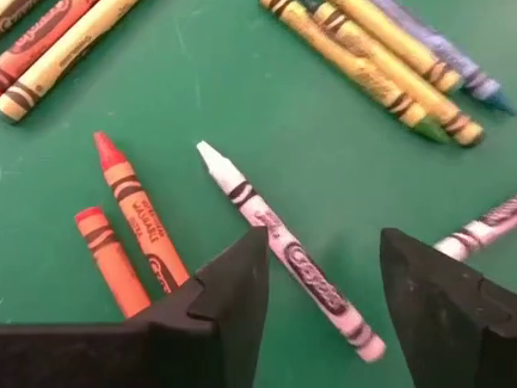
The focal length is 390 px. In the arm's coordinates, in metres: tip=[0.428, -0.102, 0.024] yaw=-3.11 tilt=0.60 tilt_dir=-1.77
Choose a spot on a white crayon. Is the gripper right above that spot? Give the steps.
White crayon: pixel (339, 310)
Where the gripper would land: (309, 248)
Gap right in the picture: about 0.008 m
Gap up in the picture: about -0.021 m
Picture right, in the arm's axes = (cos(yaw), sin(yaw)) = (cos(-3.11), sin(-3.11)) = (-1.000, -0.032)
Picture up, in the arm's axes = (-sin(yaw), cos(yaw)) = (0.032, -1.000)
Move = gap right * picture right + gap up * picture up = 0.008 * (-1.000, -0.032) + (-0.021) * (0.032, -1.000) = (-0.009, 0.021) m
Target = tip + move = (0.428, -0.102) + (-0.009, 0.021) = (0.419, -0.081) m
Distance to move = sqrt((-0.009)^2 + 0.021^2) = 0.023 m
Lined up (within 0.02 m)? 0.023 >= 0.02, so no
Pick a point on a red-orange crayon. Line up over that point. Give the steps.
Red-orange crayon: pixel (105, 248)
Where the gripper would land: (309, 248)
Gap right in the picture: about -0.066 m
Gap up in the picture: about -0.001 m
Picture right, in the arm's axes = (cos(yaw), sin(yaw)) = (cos(-3.11), sin(-3.11)) = (-1.000, -0.032)
Picture up, in the arm's axes = (-sin(yaw), cos(yaw)) = (0.032, -1.000)
Move = gap right * picture right + gap up * picture up = -0.066 * (-1.000, -0.032) + (-0.001) * (0.032, -1.000) = (0.066, 0.003) m
Target = tip + move = (0.428, -0.102) + (0.066, 0.003) = (0.494, -0.099) m
Distance to move = sqrt(0.066^2 + 0.003^2) = 0.066 m
Lined up to begin with (within 0.02 m)? 0.066 >= 0.02, so no
